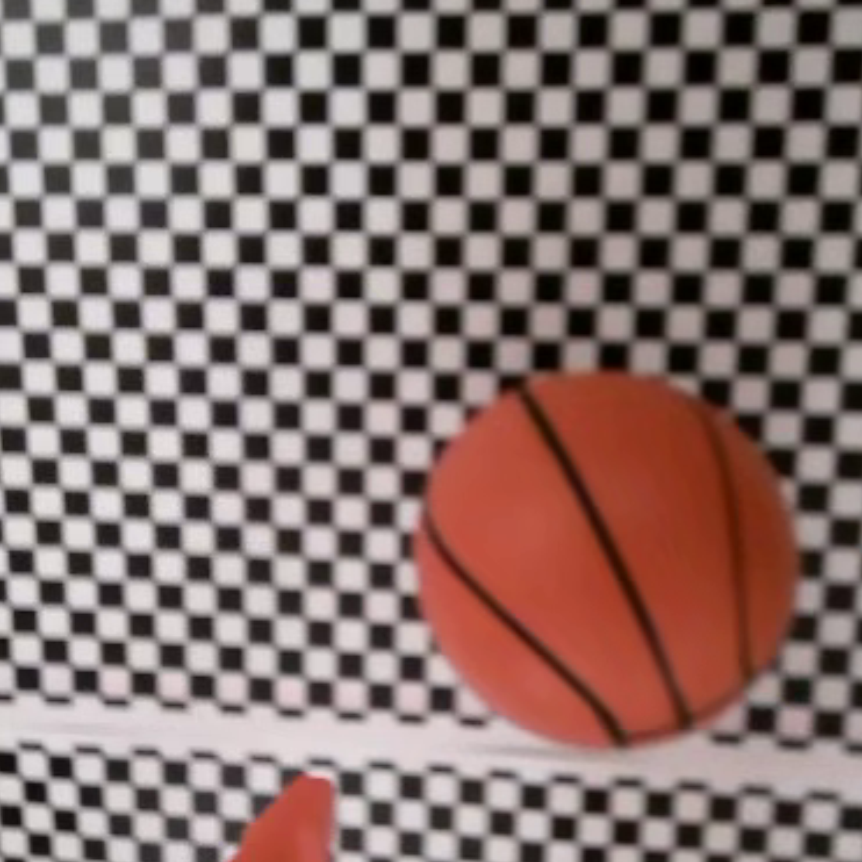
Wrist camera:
Query: teleop here, will the basketball fit between the pads at 3 in open? True or false?
Result: true
Query: I'd like the distance from the camera to the basketball. Measure in inches. Round it.
Result: 4 in
